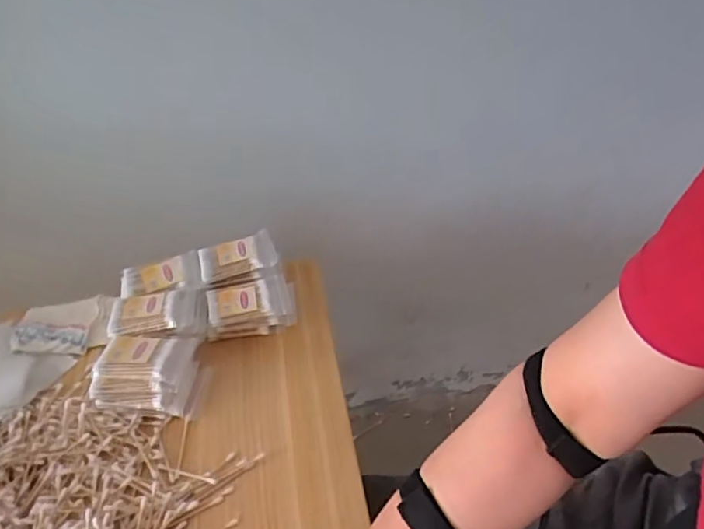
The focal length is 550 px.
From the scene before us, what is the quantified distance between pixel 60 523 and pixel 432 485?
31.8 cm

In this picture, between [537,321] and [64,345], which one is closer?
[64,345]

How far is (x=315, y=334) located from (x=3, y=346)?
0.343 m

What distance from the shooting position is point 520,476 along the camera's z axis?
343 mm

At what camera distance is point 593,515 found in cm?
42.8

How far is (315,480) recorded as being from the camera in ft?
1.594

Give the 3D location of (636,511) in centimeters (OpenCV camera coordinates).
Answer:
(21.6, 18.7, 41.7)

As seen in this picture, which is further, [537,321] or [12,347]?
[537,321]

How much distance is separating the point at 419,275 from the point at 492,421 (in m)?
0.479

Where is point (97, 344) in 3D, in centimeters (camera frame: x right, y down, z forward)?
(-28.1, 8.8, 61.0)

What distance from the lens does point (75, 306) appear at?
0.635 metres

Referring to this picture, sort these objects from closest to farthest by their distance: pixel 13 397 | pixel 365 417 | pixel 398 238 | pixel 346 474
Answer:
1. pixel 346 474
2. pixel 13 397
3. pixel 398 238
4. pixel 365 417

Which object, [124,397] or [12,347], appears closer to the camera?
[124,397]

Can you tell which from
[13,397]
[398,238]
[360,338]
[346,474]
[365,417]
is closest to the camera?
[346,474]

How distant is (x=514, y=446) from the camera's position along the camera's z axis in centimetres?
34.3

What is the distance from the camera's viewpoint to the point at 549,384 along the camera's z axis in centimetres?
33.7

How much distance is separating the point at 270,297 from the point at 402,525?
0.940 feet

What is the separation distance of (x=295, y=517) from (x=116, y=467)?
170mm

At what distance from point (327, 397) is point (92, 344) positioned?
0.906ft

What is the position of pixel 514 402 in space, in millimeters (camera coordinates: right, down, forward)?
(103, 88, 350)

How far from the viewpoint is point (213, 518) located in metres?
0.469

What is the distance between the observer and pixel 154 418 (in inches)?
21.31

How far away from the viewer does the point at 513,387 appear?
1.168ft
